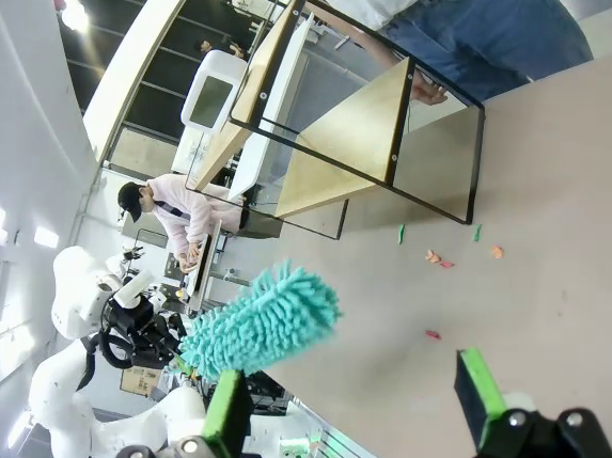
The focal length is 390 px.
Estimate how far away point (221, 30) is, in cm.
493.4
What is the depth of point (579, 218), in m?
0.379
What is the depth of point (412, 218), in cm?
66.3
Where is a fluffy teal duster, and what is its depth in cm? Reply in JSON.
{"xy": [286, 313], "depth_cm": 44.3}
